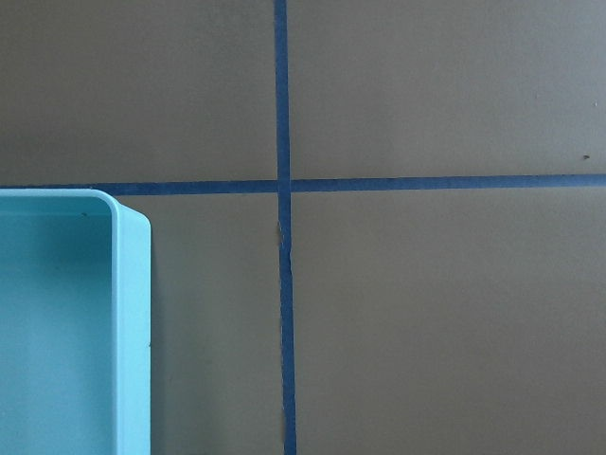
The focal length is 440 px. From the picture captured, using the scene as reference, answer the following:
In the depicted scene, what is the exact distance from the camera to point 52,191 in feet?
0.794

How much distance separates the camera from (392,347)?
36.6 cm

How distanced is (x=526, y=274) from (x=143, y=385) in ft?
1.062

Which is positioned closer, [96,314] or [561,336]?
[96,314]

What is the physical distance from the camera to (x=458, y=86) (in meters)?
0.371

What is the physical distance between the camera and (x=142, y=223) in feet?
1.038

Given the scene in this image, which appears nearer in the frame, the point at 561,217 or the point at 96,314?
the point at 96,314

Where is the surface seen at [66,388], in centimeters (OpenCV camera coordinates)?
(-18.3, 12.6, 33.7)

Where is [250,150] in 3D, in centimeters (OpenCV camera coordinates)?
(-4.3, -6.2, 35.7)

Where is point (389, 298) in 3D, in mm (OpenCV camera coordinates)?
(72, 61, 366)

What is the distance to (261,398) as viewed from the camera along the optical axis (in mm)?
358

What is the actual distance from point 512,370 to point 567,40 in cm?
29.0

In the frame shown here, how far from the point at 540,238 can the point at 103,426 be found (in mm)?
389

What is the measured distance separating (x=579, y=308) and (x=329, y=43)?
312 mm

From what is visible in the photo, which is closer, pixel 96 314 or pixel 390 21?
pixel 96 314

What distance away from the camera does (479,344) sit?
1.221 ft

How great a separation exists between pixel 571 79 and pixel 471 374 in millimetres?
270

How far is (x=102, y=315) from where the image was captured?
341mm

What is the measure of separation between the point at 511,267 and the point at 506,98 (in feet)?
0.477

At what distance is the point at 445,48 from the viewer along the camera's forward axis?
1.213 ft

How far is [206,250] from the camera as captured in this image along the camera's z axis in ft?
1.162
